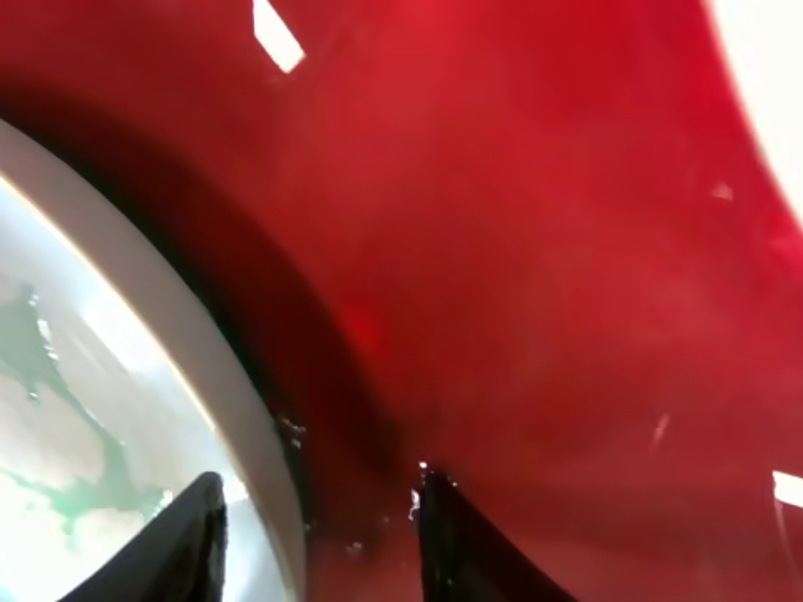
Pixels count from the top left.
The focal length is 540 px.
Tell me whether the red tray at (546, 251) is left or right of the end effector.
right
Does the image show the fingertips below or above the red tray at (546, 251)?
below
